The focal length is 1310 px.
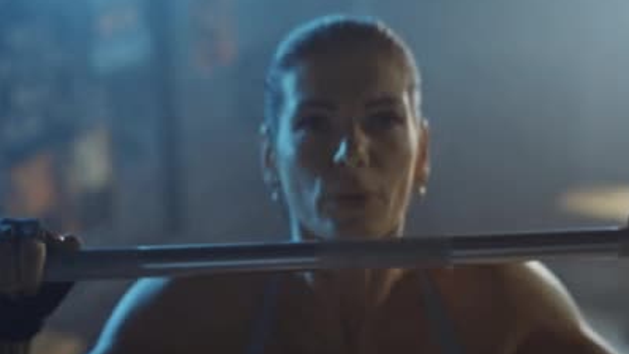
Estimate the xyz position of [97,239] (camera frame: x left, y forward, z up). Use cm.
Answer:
(61, 371, -18)

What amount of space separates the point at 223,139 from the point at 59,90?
0.75 metres

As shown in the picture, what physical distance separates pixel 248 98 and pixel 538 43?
94 centimetres

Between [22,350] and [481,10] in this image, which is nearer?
[22,350]

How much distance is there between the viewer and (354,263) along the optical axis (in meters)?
1.17

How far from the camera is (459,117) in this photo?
14.3ft

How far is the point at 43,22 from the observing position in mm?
3350

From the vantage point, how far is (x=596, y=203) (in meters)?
4.10

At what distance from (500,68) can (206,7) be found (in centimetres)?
100

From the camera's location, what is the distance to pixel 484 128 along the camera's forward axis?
4339 millimetres

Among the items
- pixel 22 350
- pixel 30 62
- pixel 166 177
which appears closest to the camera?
pixel 22 350

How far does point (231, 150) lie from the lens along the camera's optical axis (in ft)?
13.6

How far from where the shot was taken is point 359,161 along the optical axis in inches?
50.9

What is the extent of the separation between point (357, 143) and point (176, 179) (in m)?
2.69

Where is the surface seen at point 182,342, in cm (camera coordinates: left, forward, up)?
(14, 136, -17)

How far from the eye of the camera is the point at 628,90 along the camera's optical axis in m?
4.06

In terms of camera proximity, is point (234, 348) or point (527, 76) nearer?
point (234, 348)

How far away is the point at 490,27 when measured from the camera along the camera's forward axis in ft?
13.8

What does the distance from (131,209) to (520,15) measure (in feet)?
4.50

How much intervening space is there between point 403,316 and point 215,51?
2658 mm

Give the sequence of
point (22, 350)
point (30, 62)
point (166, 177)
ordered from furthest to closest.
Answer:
point (166, 177) → point (30, 62) → point (22, 350)

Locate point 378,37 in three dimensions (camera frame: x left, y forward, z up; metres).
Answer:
(-0.07, 1.38, 0.15)

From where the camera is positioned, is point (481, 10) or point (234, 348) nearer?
point (234, 348)
